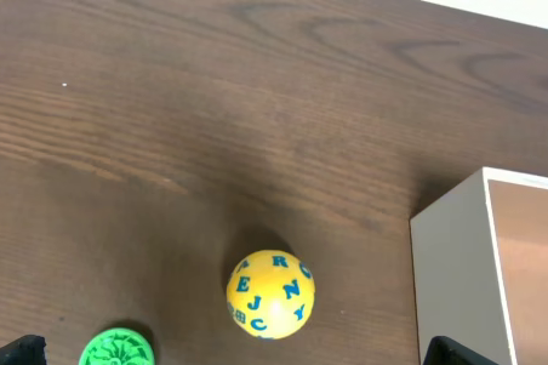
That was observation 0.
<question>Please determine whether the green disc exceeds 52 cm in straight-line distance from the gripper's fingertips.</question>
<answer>No</answer>
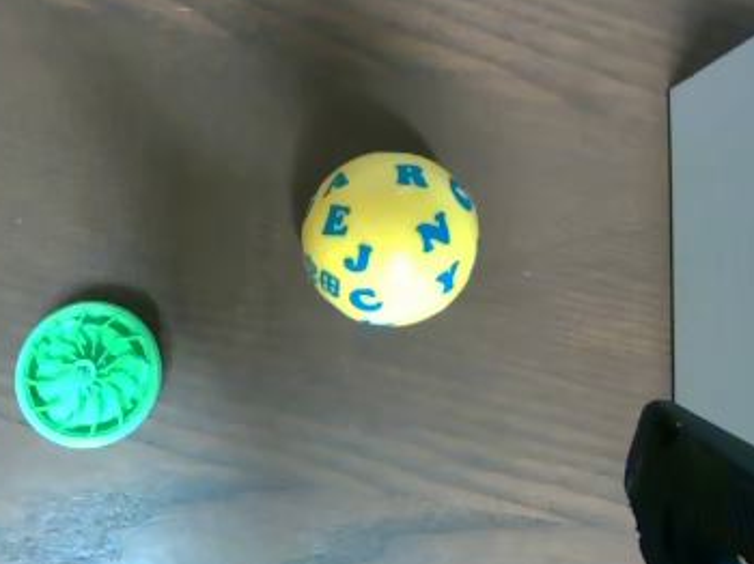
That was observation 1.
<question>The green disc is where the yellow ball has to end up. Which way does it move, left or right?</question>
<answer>Left</answer>
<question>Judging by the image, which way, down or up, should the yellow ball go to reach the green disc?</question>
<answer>Down</answer>
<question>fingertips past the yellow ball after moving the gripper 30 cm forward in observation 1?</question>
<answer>Yes</answer>
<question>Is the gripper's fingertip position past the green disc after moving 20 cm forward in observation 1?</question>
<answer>Yes</answer>
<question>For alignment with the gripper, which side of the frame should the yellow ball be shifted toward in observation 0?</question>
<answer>Left</answer>
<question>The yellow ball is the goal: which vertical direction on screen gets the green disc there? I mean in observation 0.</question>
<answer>Up</answer>
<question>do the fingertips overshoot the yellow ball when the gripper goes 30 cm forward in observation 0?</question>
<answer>Yes</answer>
